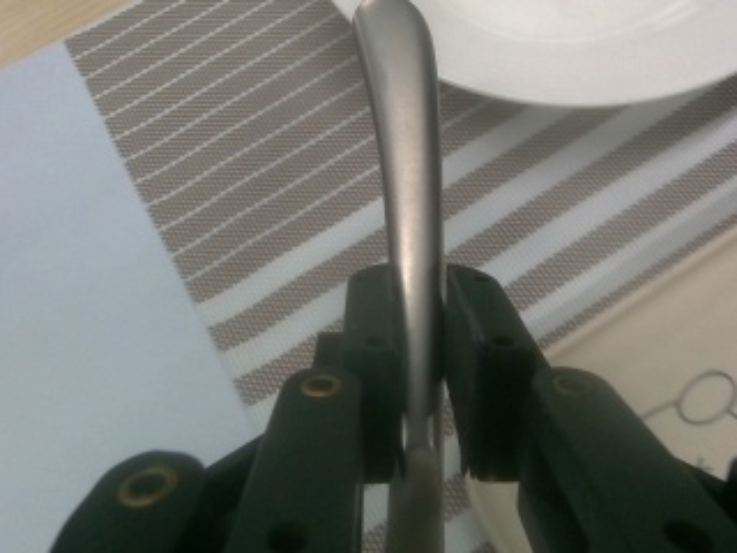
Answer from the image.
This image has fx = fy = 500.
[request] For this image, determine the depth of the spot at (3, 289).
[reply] 8.1 in.
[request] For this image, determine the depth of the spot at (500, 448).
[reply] 3.0 in.
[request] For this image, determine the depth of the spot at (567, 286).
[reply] 7.2 in.
